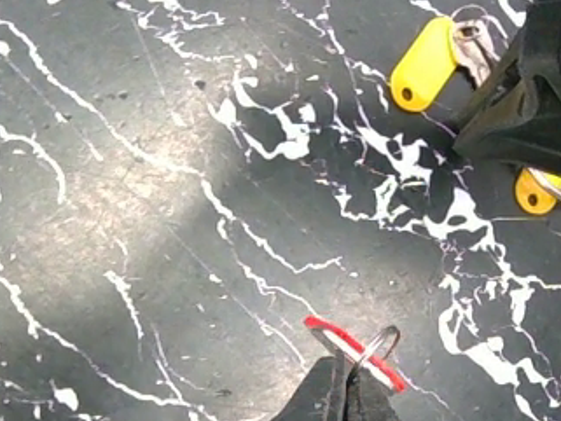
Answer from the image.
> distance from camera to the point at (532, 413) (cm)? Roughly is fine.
About 30 cm.
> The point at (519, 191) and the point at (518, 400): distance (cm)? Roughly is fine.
Looks like 10 cm.
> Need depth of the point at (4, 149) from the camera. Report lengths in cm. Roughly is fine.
Roughly 26 cm.
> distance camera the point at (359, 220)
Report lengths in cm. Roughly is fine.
It's 29 cm away.
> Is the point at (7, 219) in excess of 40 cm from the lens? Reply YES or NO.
NO
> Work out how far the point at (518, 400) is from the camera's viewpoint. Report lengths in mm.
303 mm from the camera.
